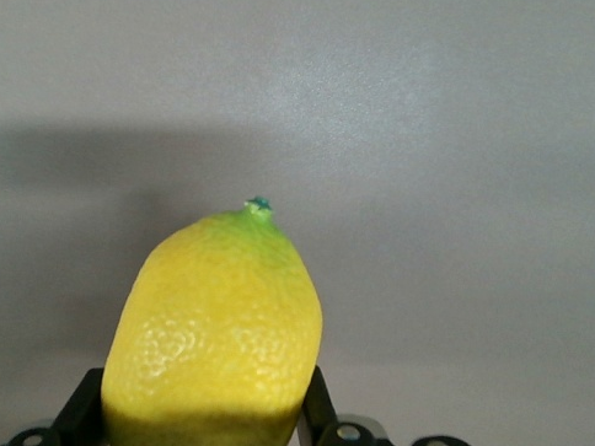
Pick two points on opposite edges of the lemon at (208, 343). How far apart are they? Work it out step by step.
Physical size ≈ 5.6 cm
Opposite edges: (122, 315), (310, 376)
Size in pixels = sqrt((310 - 122)^2 + (376 - 315)^2) = 198 px
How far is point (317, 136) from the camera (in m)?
0.232
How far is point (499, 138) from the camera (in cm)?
23.4
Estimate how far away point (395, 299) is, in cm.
24.6
